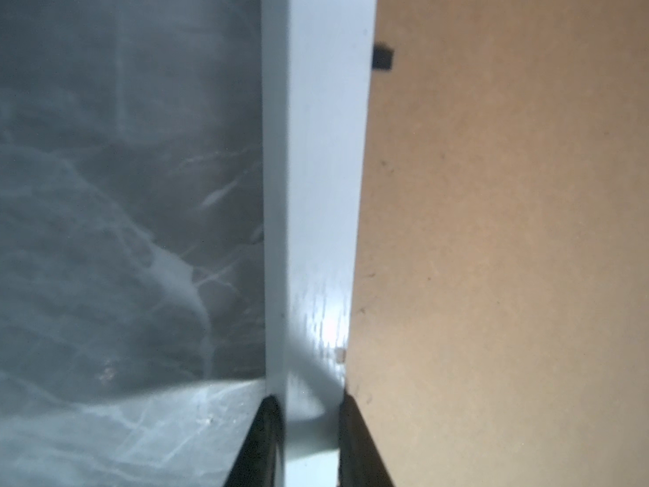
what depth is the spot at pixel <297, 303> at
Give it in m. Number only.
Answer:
0.070
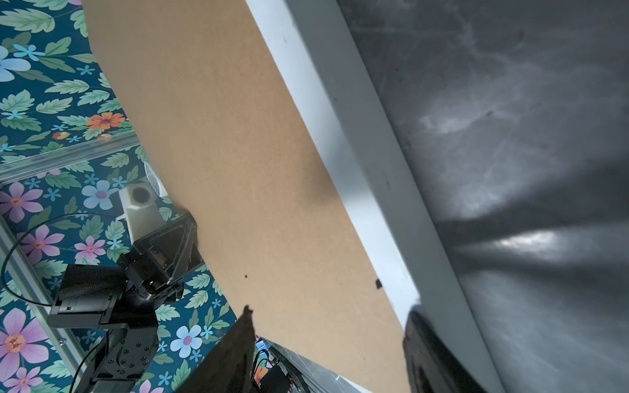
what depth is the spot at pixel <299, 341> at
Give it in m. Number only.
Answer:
0.219
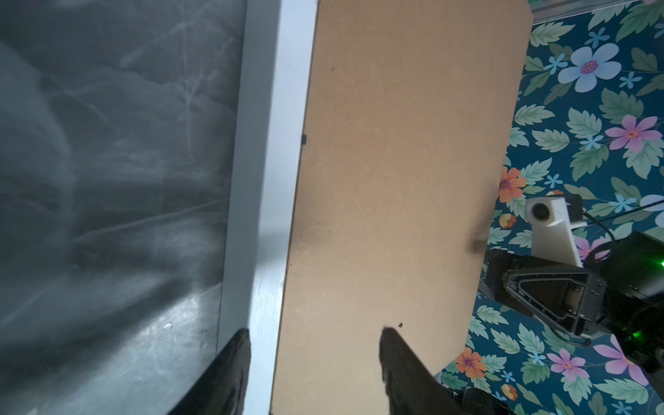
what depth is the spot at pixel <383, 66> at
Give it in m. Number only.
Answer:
0.130
